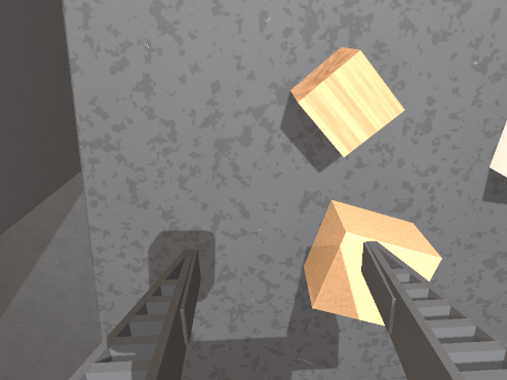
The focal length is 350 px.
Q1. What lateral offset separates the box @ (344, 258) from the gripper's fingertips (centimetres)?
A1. The sideways correction needed to align the end effector with the box @ (344, 258) is 4.1 centimetres to the right.

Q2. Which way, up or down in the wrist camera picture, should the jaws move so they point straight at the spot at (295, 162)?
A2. As shown by the wrist cam, the gripper reaches the spot at (295, 162) in aim by moving up.

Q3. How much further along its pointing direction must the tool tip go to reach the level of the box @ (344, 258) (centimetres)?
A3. Depth-wise, along the approach, the box @ (344, 258) lies in front of the fingers by 3.9 centimetres.

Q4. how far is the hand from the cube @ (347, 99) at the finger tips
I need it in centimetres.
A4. Measured from the fingertips, the cube @ (347, 99) is 8.6 centimetres away.

